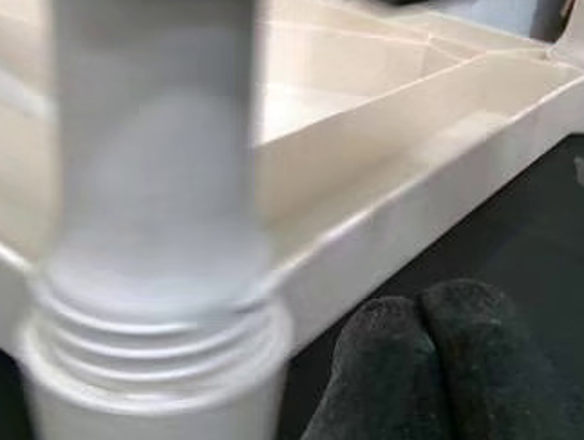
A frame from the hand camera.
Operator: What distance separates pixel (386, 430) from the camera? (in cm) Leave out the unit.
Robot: 6.4
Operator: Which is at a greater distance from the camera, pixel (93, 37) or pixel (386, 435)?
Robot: pixel (93, 37)
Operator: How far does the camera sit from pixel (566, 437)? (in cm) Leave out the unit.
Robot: 6.2
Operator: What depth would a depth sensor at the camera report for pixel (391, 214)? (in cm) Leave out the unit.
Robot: 22.1
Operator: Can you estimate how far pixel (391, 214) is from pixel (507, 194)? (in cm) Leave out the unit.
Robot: 12.7
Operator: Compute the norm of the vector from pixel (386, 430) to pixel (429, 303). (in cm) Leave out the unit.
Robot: 2.7
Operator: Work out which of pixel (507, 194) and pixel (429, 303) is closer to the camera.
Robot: pixel (429, 303)
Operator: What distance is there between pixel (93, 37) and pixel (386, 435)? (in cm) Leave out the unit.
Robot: 6.9
